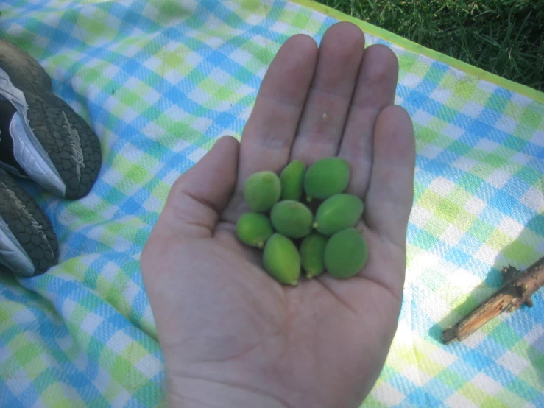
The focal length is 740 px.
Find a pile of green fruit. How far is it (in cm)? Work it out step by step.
Pixel: (301, 224)
Edges: (246, 180), (363, 265)
Size in pixels = sqrt((363 - 246)**2 + (265 - 180)**2) = 145 px
Real size ~ 6.8 cm
Depth = focal length * real size / size in pixels = 740 * 6.8 / 145 = 34.7 cm
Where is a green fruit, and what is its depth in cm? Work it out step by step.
Pixel: (345, 253)
Edges: (336, 278), (355, 228)
Size in pixels = sqrt((355 - 336)**2 + (278 - 228)**2) = 53 px
Real size ~ 2.4 cm
Depth = focal length * real size / size in pixels = 740 * 2.4 / 53 = 33.5 cm
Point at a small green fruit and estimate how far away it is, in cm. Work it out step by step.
Pixel: (282, 260)
Edges: (273, 235), (291, 284)
Size in pixels = sqrt((291 - 273)**2 + (284 - 235)**2) = 52 px
Real size ~ 2.4 cm
Depth = focal length * real size / size in pixels = 740 * 2.4 / 52 = 34.2 cm
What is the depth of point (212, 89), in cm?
49.1
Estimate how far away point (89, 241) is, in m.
0.443
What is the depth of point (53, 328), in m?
0.410
